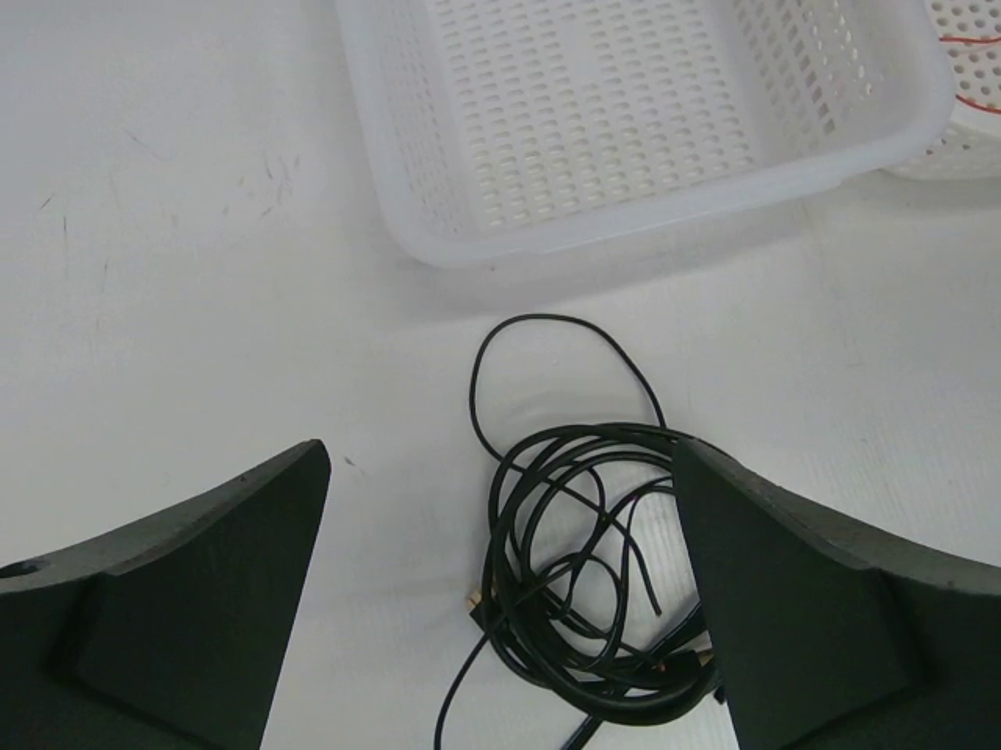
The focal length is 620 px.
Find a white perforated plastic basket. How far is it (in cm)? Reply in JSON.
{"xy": [537, 125], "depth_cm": 39.5}
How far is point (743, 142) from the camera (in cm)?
38.0
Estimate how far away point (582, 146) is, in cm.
38.9
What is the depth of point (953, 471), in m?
0.333
